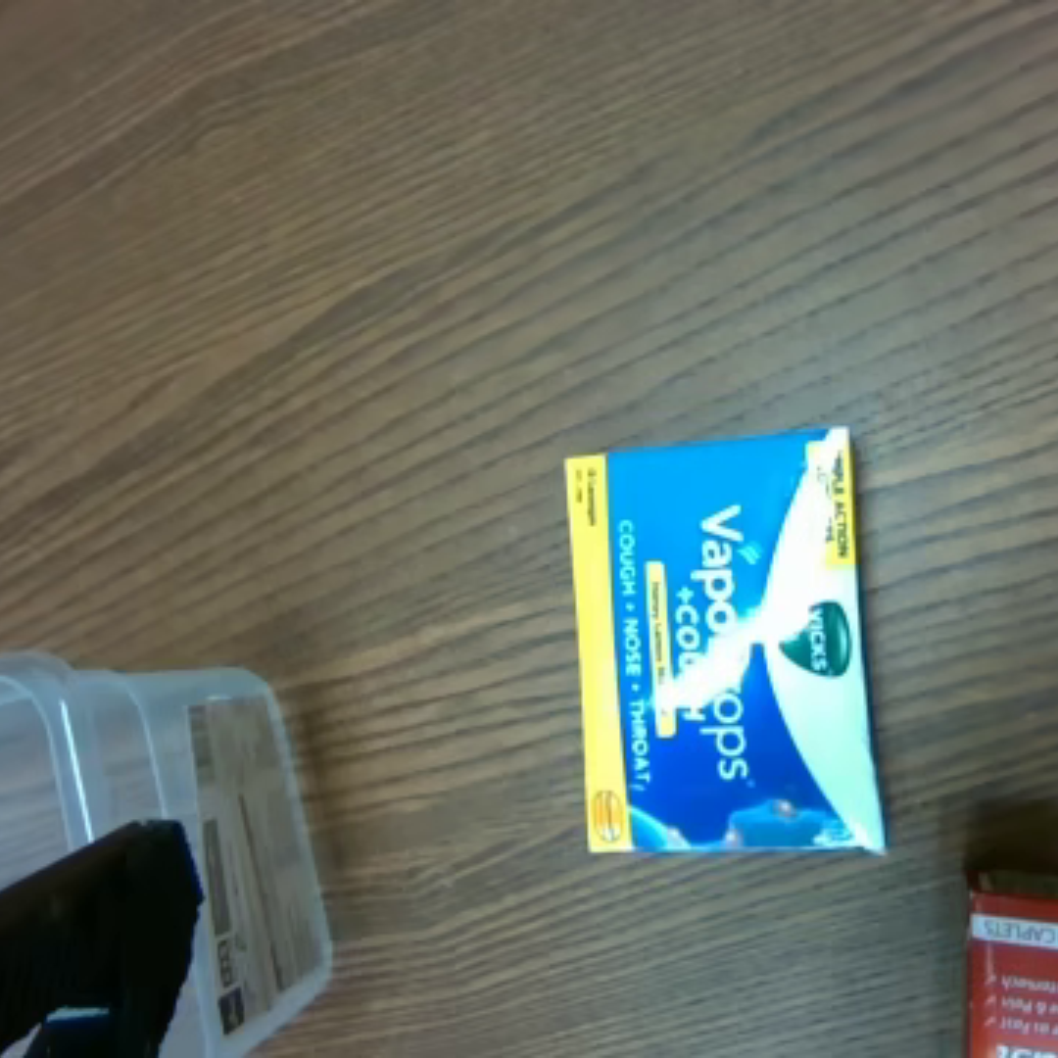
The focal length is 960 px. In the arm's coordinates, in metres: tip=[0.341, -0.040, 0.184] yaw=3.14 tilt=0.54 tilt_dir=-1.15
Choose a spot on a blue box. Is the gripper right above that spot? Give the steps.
Blue box: at (718, 650)
Spot straight below the gripper: (784, 693)
Gap right in the image ≈ -0.018 m
Gap up in the image ≈ 0.010 m
Image right, in the arm's axes = (cos(yaw), sin(yaw)) = (cos(3.14), sin(3.14)) = (-1.000, 0.002)
Image up, in the arm's axes = (-sin(yaw), cos(yaw)) = (-0.002, -1.000)
Move = gap right * image right + gap up * image up = -0.018 * (-1.000, 0.002) + 0.010 * (-0.002, -1.000) = (0.018, -0.010) m
Target = tip + move = (0.341, -0.040) + (0.018, -0.010) = (0.359, -0.050) m
Length of the move = sqrt(0.018^2 + (-0.010)^2) = 0.021 m
Lined up (within 0.02 m)? 0.021 >= 0.02, so no
